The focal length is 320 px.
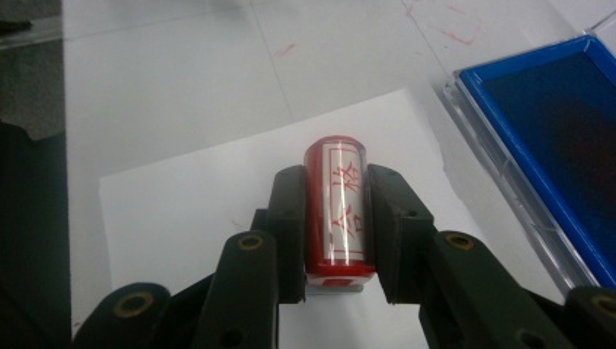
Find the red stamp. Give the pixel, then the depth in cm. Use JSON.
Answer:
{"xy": [339, 211], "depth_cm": 8.8}

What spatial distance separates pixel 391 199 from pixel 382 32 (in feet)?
0.47

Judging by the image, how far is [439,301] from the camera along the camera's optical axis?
0.221 ft

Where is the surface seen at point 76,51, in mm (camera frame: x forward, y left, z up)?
(171, 126, 68)

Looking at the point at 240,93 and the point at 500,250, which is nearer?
the point at 500,250

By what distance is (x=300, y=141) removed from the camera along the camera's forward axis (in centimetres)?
15.0

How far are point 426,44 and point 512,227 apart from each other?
0.11m

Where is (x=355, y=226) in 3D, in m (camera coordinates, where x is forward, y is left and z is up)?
(0.087, -0.013, -0.014)

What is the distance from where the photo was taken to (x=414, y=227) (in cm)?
7.3

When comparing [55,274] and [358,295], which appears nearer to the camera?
[358,295]

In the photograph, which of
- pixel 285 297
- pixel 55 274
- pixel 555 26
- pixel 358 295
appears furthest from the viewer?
pixel 555 26

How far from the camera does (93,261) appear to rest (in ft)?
0.43

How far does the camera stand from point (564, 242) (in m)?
0.13

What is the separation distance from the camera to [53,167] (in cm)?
22.4

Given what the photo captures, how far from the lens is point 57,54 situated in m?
1.09

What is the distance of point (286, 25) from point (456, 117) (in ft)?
0.36

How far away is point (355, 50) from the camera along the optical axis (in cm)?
18.1

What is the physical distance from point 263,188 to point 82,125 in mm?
98

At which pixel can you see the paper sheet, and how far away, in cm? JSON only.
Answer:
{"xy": [180, 211], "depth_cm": 13.6}
